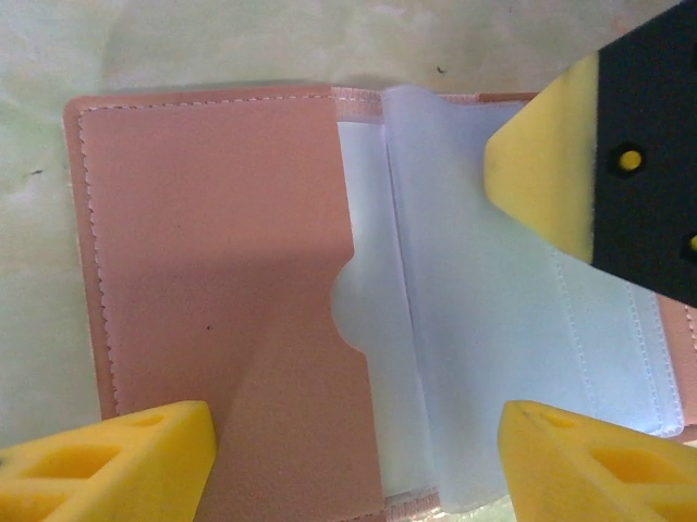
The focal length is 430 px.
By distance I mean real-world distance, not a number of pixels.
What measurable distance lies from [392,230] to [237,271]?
40 millimetres

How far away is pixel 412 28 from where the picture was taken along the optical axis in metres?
0.12

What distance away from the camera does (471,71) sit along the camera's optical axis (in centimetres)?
12.1

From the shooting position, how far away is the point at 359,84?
0.11 m

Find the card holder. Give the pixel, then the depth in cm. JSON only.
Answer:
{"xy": [207, 261], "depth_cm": 10.0}

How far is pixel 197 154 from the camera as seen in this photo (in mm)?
101

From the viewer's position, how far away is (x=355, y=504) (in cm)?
10.3

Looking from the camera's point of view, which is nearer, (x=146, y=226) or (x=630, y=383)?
(x=146, y=226)

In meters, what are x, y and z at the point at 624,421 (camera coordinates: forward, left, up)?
(0.121, -0.079, -0.046)

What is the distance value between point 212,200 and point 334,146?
3.3 centimetres

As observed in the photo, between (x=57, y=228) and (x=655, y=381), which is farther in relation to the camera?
(x=655, y=381)

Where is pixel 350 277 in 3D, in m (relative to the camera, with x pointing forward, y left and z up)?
(0.108, 0.000, -0.004)

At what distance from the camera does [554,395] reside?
0.384 ft

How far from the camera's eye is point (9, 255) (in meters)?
0.09

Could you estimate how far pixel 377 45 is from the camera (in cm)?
11.5

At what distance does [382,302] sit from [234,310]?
0.119 ft

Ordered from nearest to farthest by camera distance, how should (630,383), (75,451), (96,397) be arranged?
(75,451) < (96,397) < (630,383)

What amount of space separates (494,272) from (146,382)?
91mm
